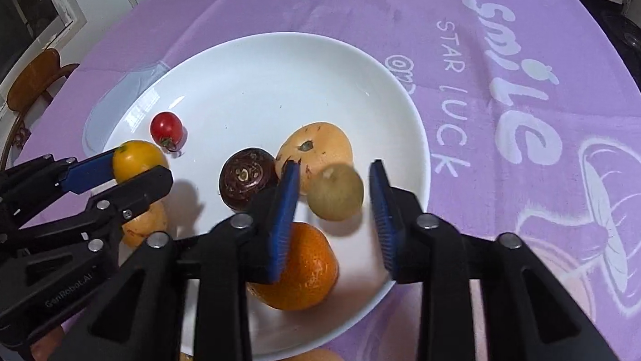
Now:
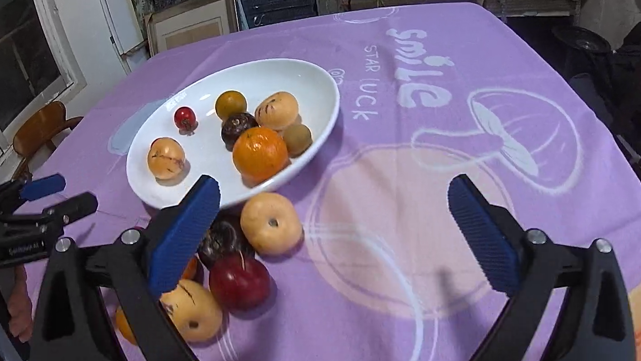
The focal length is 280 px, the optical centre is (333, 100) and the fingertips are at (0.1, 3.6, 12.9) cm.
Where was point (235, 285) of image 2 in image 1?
out of view
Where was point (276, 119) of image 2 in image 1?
[313, 186]
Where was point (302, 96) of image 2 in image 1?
[354, 119]
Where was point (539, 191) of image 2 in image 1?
[620, 313]
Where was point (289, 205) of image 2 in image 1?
out of view
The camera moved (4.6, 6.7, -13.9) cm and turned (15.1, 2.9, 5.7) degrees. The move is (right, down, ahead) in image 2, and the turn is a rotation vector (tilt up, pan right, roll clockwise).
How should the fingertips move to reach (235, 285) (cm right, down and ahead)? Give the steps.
Match in image 1: out of view, so can't triangulate
Depth ≈ 13.1 cm
Right of the camera ≈ -5.8 cm
Down from the camera ≈ 10.9 cm
Offset = (right, down, depth) − fingertips = (-5.8, 10.9, 13.1) − (0.1, 3.6, 12.9) = (-5.9, 7.3, 0.2) cm
Would the fingertips close on that exact spot? no
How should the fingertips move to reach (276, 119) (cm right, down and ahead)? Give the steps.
Match in image 1: (313, 186)
Lens distortion: small
Corrected for the turn = (313, 186) rotated by (-15.1, -2.9, -5.7) degrees = (309, 279)
Disparity in y = 279 − 119 = 160 px
Pixels from centre = 279 − 100 = 179 px
Depth = (focal length × move down − pixels from centre × move ahead) ÷ disparity = (280 × 6.7 − 179 × (-13.9)) ÷ 160 = (1876 − (-2488.1)) ÷ 160 = 4364.1 ÷ 160 = 27.3 cm
Right of the camera = (x − centre x) × depth ÷ focal length = (276 − 333) × 27.3 ÷ 280 = -5.6 cm
Down from the camera = (y − centre y) × depth ÷ focal length = (119 − 100) × 27.3 ÷ 280 = 1.9 cm
Offset = (right, down, depth) − fingertips = (-5.6, 1.9, 27.3) − (0.1, 3.6, 12.9) = (-5.7, -1.7, 14.4) cm
Would the fingertips close on that exact spot? no
